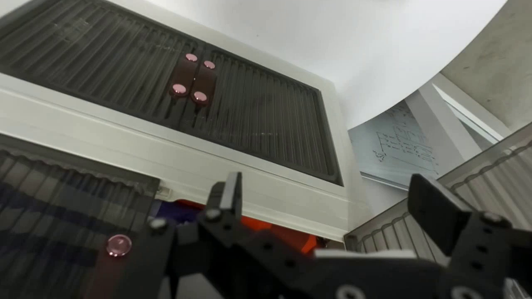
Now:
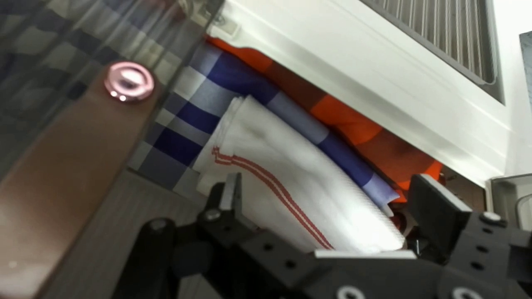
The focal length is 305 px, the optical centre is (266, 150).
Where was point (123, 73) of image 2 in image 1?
[114, 241]
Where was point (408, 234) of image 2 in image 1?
hidden
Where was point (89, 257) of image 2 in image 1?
out of view
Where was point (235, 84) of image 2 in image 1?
[176, 217]
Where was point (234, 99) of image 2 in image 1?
hidden
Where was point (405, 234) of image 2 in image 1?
hidden
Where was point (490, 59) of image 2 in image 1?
[330, 160]
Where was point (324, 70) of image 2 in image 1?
hidden
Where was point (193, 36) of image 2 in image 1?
[146, 206]
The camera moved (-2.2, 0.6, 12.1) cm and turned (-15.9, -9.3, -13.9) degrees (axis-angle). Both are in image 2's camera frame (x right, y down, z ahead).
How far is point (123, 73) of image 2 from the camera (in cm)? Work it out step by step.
Match in image 1: (114, 241)
Lens distortion: small
With the camera's turn undone = (114, 241) rotated by (15.9, 9.3, 13.9) degrees = (169, 122)
Disparity in y = 122 - 73 = 49 px
Pixels from centre = 122 - 150 = -28 px
Depth = (focal length * move down - pixels from centre * move ahead) / disparity = (305 * 0.6 - (-28) * 12.1) / 49 = (183 - (-338.8)) / 49 = 521.8 / 49 = 10.6 cm
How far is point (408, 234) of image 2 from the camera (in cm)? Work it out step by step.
Match in image 1: hidden, so can't triangulate
Depth by eye ~ 22.2 cm
